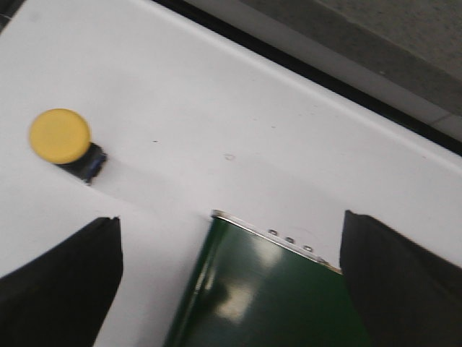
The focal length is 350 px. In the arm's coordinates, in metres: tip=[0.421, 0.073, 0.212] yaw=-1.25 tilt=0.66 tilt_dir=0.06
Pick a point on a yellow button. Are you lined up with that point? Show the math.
Yellow button: pixel (60, 133)
Where the gripper would land if it went straight down: (176, 259)
Gap right in the image ≈ -0.088 m
Gap up in the image ≈ 0.080 m
Image right, in the arm's axes = (cos(yaw), sin(yaw)) = (cos(-1.25), sin(-1.25)) = (0.315, -0.949)
Image up, in the arm's axes = (-sin(yaw), cos(yaw)) = (0.949, 0.315)
Move = gap right × image right + gap up × image up = -0.088 × (0.315, -0.949) + 0.080 × (0.949, 0.315) = (0.048, 0.109) m
New position = tip + move = (0.421, 0.073) + (0.048, 0.109) = (0.469, 0.182) m
Length of the move = √(0.048² + 0.109²) = 0.119 m
Lined up (within 0.02 m)? 0.119 ≥ 0.02, so no
